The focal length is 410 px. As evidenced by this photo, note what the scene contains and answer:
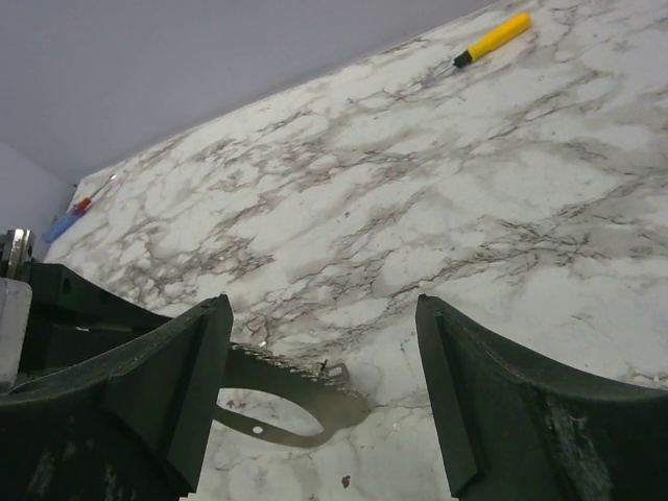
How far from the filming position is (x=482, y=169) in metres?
0.429

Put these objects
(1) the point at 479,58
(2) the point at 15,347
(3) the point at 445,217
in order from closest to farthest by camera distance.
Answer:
(2) the point at 15,347 < (3) the point at 445,217 < (1) the point at 479,58

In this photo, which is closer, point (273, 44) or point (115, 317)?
point (115, 317)

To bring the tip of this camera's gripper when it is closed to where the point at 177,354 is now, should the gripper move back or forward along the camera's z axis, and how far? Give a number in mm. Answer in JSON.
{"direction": "back", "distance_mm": 47}

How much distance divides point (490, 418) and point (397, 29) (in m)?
0.634

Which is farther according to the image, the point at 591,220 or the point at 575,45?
the point at 575,45

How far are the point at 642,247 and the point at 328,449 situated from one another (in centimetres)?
31.1

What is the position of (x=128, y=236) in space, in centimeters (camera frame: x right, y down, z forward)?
(-34.9, -2.9, 68.1)

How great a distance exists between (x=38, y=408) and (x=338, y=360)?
1.162ft

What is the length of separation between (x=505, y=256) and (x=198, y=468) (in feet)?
1.069

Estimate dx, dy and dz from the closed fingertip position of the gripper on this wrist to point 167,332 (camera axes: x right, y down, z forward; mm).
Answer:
(-39, 1, -42)

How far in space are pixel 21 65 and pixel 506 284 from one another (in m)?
0.806

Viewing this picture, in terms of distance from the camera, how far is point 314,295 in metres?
0.448

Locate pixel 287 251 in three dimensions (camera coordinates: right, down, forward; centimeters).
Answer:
(-6.0, -0.3, 49.9)

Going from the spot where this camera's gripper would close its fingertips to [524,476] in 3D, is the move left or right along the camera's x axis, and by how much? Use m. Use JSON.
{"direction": "right", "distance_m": 0.037}

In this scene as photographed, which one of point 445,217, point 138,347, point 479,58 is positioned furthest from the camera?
point 479,58

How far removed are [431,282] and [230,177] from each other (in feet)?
1.230

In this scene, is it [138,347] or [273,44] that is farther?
[273,44]

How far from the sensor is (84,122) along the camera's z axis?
767 millimetres

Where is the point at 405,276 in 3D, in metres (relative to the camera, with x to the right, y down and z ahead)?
(0.068, 0.023, 0.410)

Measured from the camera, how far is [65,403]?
2.42 inches

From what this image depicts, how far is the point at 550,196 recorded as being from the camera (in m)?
0.380

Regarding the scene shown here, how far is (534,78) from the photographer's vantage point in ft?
1.494

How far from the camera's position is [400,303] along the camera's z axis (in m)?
0.398

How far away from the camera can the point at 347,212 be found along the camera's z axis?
48.5 centimetres

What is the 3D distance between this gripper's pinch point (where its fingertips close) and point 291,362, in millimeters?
290

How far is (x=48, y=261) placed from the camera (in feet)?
2.531
